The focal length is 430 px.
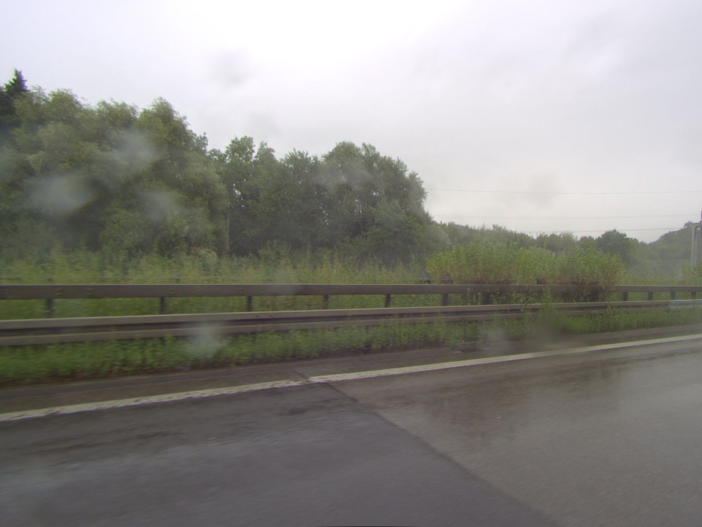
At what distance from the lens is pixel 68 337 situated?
5722mm

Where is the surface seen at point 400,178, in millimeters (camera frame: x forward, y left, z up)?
(45375, -5212, 8650)

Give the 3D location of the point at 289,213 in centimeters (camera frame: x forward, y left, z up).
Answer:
(3696, 520, 408)

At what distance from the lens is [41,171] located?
29646 mm

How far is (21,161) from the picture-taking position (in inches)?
1209

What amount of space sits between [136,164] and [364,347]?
28980 mm

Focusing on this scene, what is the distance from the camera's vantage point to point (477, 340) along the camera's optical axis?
8690 mm

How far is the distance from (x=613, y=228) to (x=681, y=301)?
7299cm

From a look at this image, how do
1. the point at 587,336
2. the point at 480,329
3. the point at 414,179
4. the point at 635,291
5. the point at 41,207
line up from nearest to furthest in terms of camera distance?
the point at 480,329 → the point at 587,336 → the point at 635,291 → the point at 41,207 → the point at 414,179

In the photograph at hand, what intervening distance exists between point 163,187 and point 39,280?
2664 centimetres

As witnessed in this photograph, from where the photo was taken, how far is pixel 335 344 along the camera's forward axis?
282 inches

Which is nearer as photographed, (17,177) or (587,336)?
(587,336)

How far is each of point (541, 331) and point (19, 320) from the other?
9.23 meters

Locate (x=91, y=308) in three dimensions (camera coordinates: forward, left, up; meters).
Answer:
(6.82, 3.98, -0.66)

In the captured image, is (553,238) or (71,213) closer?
(71,213)

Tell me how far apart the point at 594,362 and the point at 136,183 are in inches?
1218

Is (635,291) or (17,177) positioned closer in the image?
(635,291)

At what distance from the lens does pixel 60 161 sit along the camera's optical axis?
28558 mm

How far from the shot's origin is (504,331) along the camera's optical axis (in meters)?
8.92

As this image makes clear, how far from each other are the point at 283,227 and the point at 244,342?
32.4 metres

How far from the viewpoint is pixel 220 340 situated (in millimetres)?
6346

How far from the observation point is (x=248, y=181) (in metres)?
48.7

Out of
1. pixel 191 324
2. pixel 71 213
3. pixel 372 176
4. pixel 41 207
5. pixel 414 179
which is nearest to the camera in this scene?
pixel 191 324
